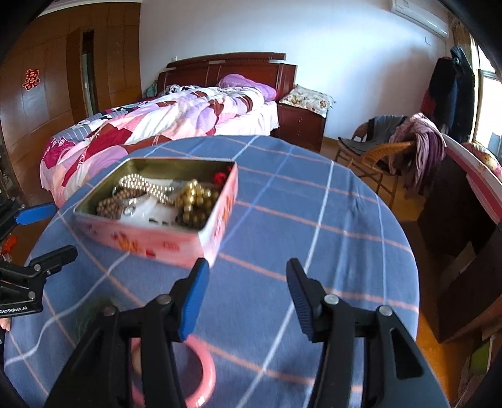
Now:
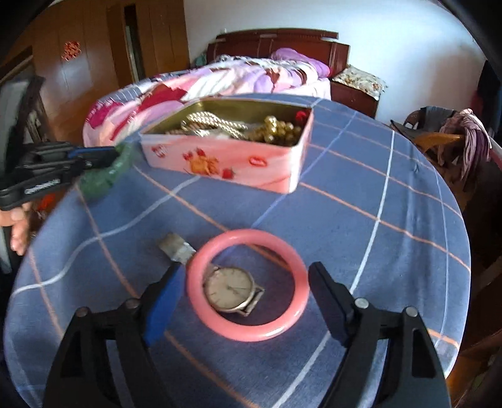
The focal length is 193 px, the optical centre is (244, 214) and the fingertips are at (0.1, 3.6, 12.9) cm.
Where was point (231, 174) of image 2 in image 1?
[153, 253]
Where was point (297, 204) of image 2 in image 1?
[214, 279]
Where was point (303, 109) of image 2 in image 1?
[226, 165]
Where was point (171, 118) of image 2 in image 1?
[104, 184]
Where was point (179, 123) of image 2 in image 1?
[110, 190]
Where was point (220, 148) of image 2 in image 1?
[139, 233]
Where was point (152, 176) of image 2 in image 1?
[91, 250]
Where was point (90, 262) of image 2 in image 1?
[53, 339]
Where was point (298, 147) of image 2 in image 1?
[206, 227]
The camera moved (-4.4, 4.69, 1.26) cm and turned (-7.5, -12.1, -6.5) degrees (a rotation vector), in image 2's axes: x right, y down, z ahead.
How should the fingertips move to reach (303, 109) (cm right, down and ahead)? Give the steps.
Same point in image 1: (226, 165)
Lens distortion: too large to triangulate
Depth ≈ 23.7 cm
Right of the camera ≈ 8.4 cm
Down from the camera ≈ -15.0 cm
From the fingertips = (right, down, depth) - fingertips = (8.4, -15.0, 23.7) - (0.1, 3.6, 12.9) = (8.3, -18.6, 10.8) cm
Between the fingers? no
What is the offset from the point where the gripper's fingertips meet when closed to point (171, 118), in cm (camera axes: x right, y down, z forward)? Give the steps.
Same point in image 1: (104, 184)
Lens distortion: too large to triangulate
Depth ≈ 24.6 cm
Right of the camera ≈ -10.9 cm
Down from the camera ≈ -14.2 cm
From the fingertips = (right, down, depth) - fingertips = (-10.9, -14.2, 24.6) - (0.1, 3.6, 12.9) = (-11.0, -17.8, 11.7) cm
Between the fingers? no
